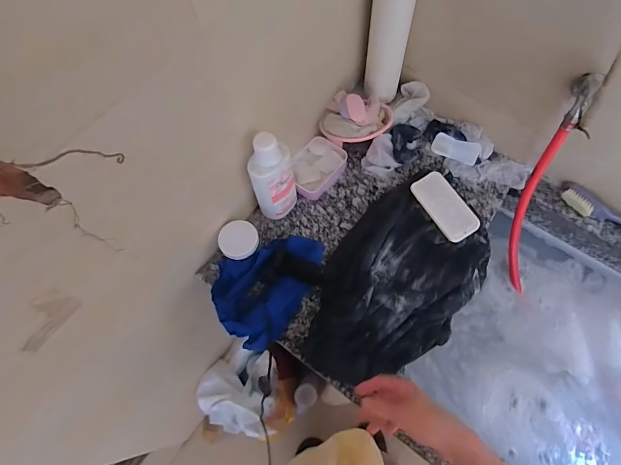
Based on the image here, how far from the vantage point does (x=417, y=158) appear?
31.48 inches

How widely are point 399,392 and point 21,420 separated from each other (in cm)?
51.2

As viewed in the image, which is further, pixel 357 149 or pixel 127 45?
pixel 357 149

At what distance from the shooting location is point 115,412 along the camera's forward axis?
0.803 metres

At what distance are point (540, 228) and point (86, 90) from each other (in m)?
0.907

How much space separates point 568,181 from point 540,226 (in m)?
0.141

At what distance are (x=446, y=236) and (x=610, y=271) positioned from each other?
1.514 ft

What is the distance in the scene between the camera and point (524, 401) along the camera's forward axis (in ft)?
2.356

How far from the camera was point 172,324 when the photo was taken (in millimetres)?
813

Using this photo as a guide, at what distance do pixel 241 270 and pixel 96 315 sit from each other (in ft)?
0.727

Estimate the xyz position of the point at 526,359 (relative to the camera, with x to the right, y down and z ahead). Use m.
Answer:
(0.447, 0.260, 0.747)

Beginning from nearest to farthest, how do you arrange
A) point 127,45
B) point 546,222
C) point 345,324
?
point 127,45 < point 345,324 < point 546,222

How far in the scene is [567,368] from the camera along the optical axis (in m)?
0.730

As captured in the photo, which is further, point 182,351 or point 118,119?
point 182,351

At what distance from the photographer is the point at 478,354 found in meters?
0.754

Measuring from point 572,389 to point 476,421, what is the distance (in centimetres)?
20.5

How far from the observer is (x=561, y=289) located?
792 millimetres

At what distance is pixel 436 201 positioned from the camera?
2.259 feet

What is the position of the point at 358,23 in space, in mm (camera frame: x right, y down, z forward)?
(89, -380, 638)

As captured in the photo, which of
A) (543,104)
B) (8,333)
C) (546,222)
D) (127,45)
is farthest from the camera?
(546,222)

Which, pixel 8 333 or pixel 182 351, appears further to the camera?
pixel 182 351

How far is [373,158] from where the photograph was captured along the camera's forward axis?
0.764 m

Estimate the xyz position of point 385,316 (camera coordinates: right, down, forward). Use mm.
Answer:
(131, 140, 629)
